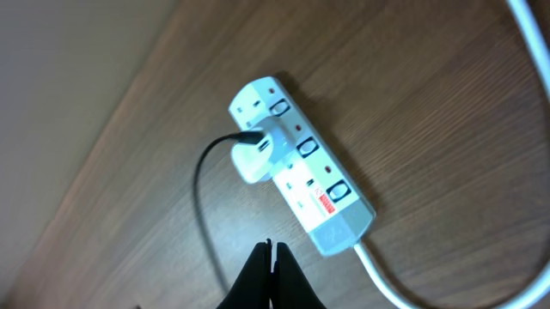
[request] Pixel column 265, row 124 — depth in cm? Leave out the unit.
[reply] 27.6
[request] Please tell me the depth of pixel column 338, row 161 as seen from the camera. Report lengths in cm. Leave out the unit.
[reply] 28.5
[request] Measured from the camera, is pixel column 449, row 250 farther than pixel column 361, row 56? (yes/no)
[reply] no
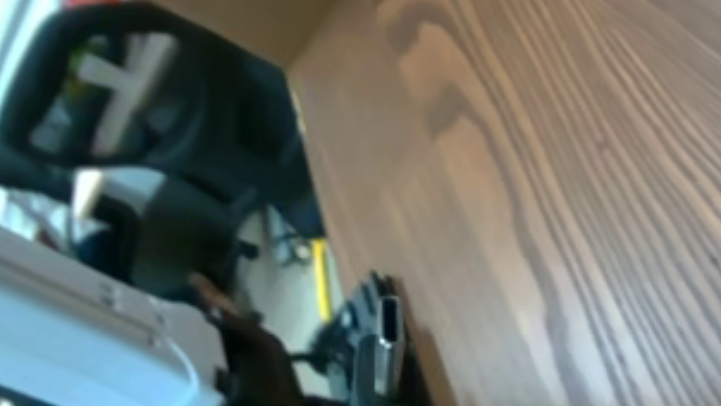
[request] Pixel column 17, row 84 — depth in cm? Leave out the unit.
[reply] 148.9
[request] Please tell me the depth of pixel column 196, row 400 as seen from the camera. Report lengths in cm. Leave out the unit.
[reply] 35.5
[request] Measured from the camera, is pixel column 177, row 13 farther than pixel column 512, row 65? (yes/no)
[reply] yes
